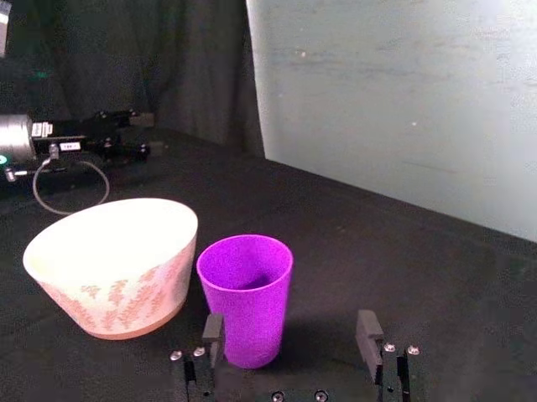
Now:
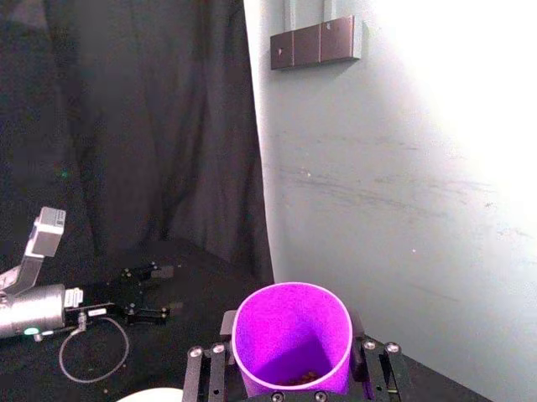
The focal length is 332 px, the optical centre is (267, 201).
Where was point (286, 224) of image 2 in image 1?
[280, 116]
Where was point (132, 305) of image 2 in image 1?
[108, 139]
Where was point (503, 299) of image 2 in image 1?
[504, 162]
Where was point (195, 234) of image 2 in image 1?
[184, 128]
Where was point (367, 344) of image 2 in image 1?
on the gripper
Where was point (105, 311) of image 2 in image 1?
[79, 145]
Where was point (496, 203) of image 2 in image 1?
[508, 52]
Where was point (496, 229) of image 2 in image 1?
[505, 85]
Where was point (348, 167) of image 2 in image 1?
[346, 37]
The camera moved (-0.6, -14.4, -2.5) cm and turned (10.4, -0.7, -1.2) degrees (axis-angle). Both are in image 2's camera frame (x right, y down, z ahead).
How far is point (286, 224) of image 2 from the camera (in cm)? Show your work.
In image 1: (280, 116)
Lens distortion: small
Corrected for the turn = (280, 116) rotated by (-10.4, 0.7, 1.2) degrees = (285, 178)
Shift in y = 178 - 224 = -46 px
Pixels from centre = 178 - 201 = -23 px
Depth = (focal length · move down - pixels from centre · move ahead) / shift = (332 · (-14.4) - (-23) · (-2.5)) / (-46) = (-4780.8 - 57.5) / (-46) = -4838.3 / (-46) = 105.2 cm
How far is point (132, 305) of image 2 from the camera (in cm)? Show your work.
In image 1: (108, 139)
Lens distortion: small
Corrected for the turn = (108, 139) rotated by (-10.4, 0.7, 1.2) degrees = (116, 197)
Shift in y = 197 - 305 = -108 px
Pixels from centre = 197 - 201 = -4 px
Depth = (focal length · move down - pixels from centre · move ahead) / shift = (332 · (-14.4) - (-4) · (-2.5)) / (-108) = (-4780.8 - 10) / (-108) = -4790.8 / (-108) = 44.4 cm
